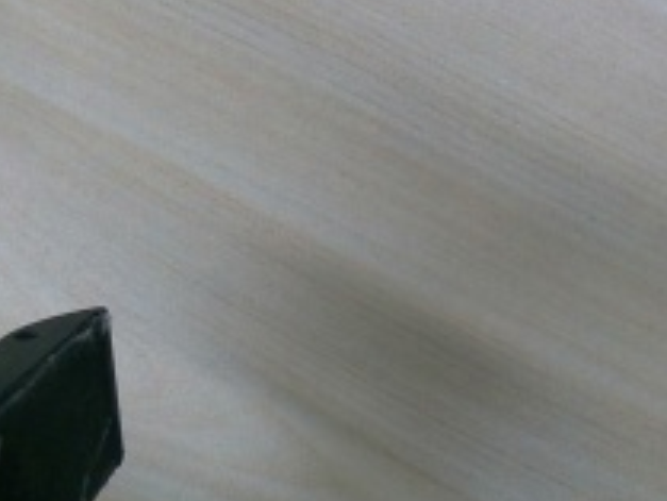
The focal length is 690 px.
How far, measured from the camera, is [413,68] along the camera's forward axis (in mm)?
157

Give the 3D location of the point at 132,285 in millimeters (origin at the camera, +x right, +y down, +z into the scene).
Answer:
(-45, 8, 160)

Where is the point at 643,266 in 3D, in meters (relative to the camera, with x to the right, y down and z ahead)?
(0.070, 0.004, 0.153)

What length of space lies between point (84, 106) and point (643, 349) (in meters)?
0.14

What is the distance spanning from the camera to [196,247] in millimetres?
159

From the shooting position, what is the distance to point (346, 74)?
0.16 m

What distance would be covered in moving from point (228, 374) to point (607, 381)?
86 mm

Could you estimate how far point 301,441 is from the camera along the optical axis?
0.16m

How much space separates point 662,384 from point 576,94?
0.07m

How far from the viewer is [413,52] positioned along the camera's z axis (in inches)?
6.19

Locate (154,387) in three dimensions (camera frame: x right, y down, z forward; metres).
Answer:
(-0.040, 0.031, 0.159)

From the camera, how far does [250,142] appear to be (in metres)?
0.16

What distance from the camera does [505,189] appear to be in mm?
155

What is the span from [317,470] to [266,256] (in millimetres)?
50

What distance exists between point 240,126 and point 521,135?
2.49 inches

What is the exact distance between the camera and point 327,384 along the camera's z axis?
0.16 m

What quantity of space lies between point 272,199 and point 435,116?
41mm

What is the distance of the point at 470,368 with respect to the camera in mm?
155
